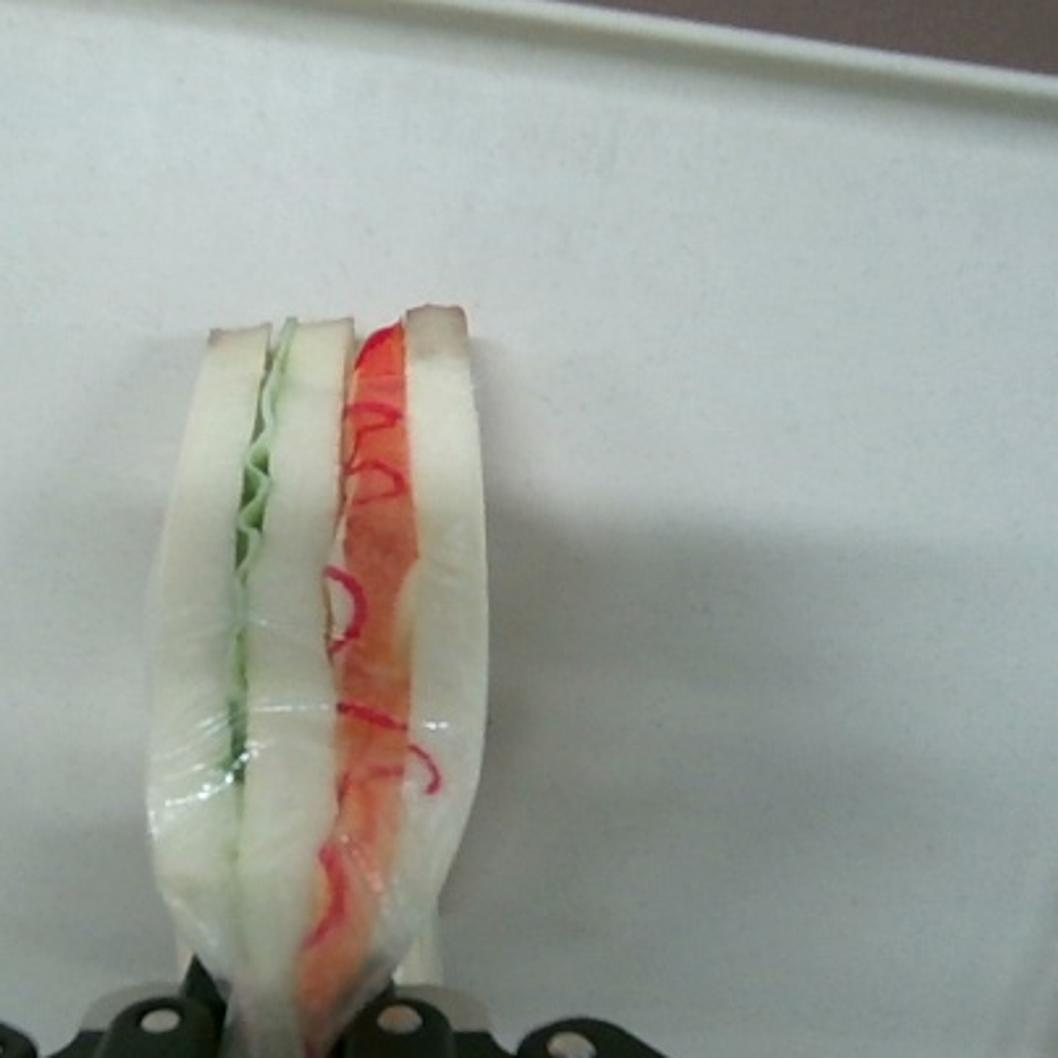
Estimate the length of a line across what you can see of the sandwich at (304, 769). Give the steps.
Actual size ≈ 4.2 cm
Opposite edges: (148, 769), (479, 769)
Size in pixels = 479 − 148 = 331 px
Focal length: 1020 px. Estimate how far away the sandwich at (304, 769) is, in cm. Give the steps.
Distance from the camera = focal length × actual size / size in pixels = 1020 × 4.2 / 331 = 12.9 cm
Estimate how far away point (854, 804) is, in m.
0.226
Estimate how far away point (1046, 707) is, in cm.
21.9
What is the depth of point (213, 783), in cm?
12.7
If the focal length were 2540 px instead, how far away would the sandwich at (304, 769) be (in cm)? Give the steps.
Distance from the camera = focal length × actual size / size in pixels = 2540 × 4.2 / 331 = 32.2 cm
